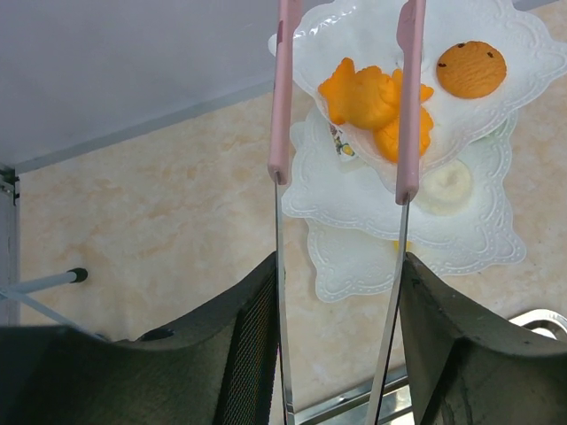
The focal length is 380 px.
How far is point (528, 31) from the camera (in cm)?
25.2
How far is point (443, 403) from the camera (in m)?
0.083
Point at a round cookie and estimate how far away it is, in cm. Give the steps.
Pixel: (472, 70)
Endpoints: (437, 78), (504, 61)
Apparent size = sqrt((504 - 437)**2 + (78 - 61)**2) = 69 px
True size ~ 4.5 cm
Distance from the camera = focal length * true size / apparent size = 380 * 4.5 / 69 = 24.8 cm
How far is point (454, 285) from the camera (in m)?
0.453
